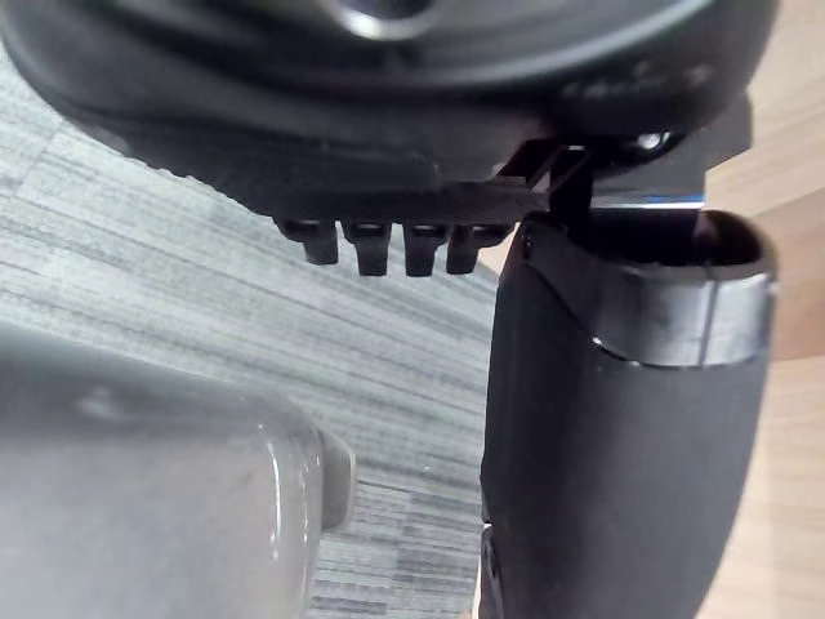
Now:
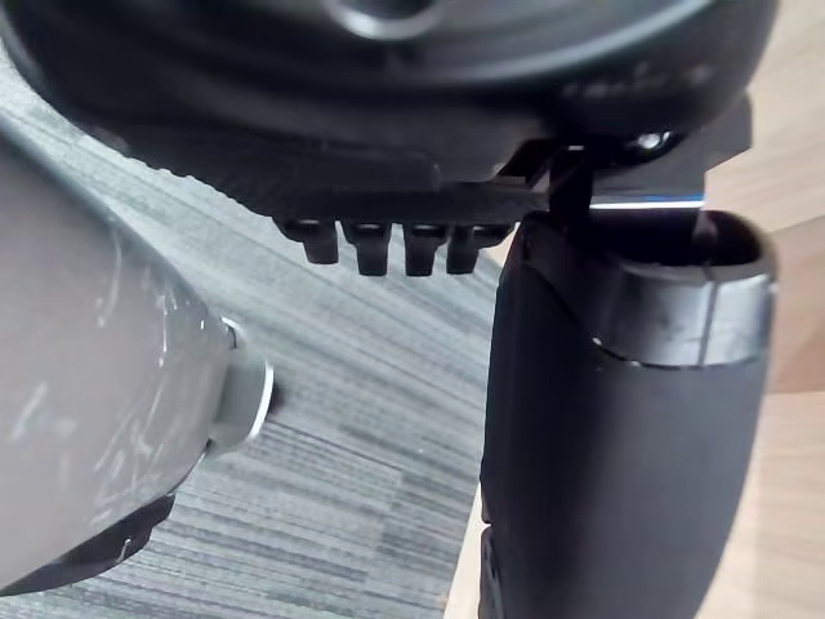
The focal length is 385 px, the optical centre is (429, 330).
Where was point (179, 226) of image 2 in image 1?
[139, 268]
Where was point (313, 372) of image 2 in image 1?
[305, 404]
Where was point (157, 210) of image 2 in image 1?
[113, 254]
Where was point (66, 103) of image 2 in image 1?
on the gripper
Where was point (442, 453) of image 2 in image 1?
[449, 467]
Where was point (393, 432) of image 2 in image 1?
[396, 454]
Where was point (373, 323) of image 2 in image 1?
[361, 342]
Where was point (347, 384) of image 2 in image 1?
[342, 412]
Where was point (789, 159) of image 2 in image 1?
[783, 138]
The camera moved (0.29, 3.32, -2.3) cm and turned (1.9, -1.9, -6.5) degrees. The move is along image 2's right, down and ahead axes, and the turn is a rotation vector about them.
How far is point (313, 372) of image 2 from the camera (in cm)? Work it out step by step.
Same point in image 1: (305, 404)
Lens distortion: small
Corrected for the turn = (305, 404) rotated by (-1.9, 1.9, 6.5) degrees = (310, 403)
Disparity in y = 403 - 372 = 31 px
Pixels from centre = 403 - 330 = 73 px
Depth = (focal length * move down - pixels from centre * move ahead) / disparity = (385 * 3.32 - 73 * (-2.3)) / 31 = (1278.2 - (-167.9)) / 31 = 1446.1 / 31 = 46.6 cm
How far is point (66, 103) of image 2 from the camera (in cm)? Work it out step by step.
Same point in image 1: it moves with the camera, so can't triangulate
Depth: about 4.1 cm
